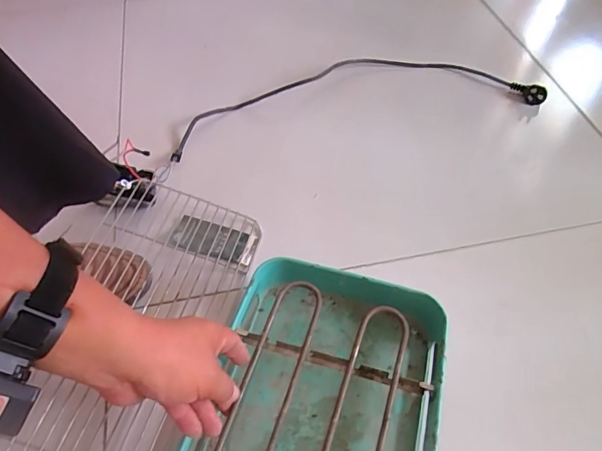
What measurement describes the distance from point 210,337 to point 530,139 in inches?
25.27

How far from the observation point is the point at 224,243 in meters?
0.62

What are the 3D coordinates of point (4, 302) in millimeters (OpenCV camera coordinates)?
(-180, 47, 269)

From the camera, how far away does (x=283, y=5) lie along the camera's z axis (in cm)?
103.4

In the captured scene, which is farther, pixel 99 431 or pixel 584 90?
pixel 584 90

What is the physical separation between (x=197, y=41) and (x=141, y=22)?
149 millimetres

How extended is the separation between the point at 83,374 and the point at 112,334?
3.6 cm

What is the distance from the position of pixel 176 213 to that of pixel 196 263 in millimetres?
103

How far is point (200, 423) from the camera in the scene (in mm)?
391

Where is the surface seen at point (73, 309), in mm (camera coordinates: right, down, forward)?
(-151, 56, 293)

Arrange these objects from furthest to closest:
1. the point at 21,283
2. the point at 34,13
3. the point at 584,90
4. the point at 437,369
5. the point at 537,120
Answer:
the point at 584,90
the point at 34,13
the point at 537,120
the point at 437,369
the point at 21,283

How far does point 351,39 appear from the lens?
105.4cm

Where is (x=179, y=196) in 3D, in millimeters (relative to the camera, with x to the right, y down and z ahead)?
(-174, -42, 634)

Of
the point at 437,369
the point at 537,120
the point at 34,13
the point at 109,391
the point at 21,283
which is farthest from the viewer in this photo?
the point at 34,13

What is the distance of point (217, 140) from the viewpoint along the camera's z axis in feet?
2.48

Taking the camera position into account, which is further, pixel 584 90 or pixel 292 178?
pixel 584 90

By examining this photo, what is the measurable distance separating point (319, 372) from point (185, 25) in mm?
978

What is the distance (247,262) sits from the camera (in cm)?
60.1

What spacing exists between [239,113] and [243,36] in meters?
0.46

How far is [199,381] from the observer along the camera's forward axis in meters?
0.33

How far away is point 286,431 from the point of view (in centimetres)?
45.7

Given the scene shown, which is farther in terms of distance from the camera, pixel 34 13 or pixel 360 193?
pixel 34 13

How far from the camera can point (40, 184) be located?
1.336 ft
